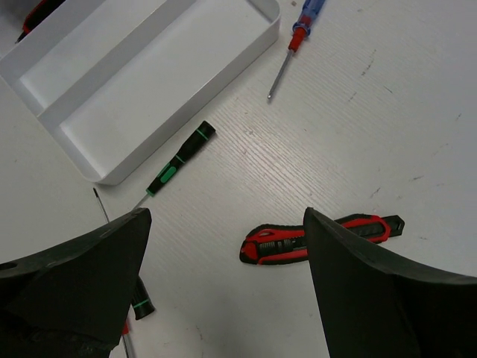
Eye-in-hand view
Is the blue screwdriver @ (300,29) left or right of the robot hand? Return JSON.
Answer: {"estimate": "right"}
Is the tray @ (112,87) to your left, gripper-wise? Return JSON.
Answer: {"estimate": true}
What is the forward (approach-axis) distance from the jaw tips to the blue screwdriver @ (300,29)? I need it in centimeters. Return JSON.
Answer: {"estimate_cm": 24.2}
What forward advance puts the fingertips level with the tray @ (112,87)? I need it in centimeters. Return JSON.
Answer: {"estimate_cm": 21.3}
